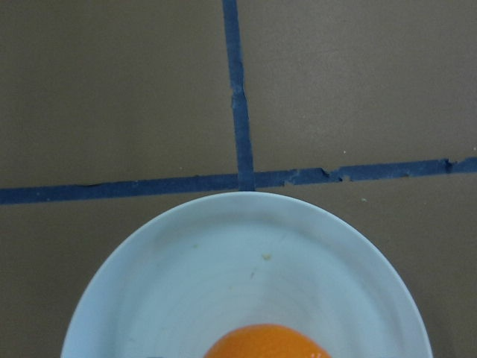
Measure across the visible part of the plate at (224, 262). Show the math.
Real size ≈ 16.2 cm
Edges: (95, 275), (397, 275)
Size in pixels = 397 − 95 = 302 px
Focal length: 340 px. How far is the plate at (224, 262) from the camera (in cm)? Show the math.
Depth = focal length × real size / size in pixels = 340 × 16.2 / 302 = 18.2 cm
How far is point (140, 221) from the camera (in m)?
0.21
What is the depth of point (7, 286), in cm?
20.1
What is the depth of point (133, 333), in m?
0.19
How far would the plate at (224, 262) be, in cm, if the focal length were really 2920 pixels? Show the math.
Depth = focal length × real size / size in pixels = 2920 × 16.2 / 302 = 156.6 cm
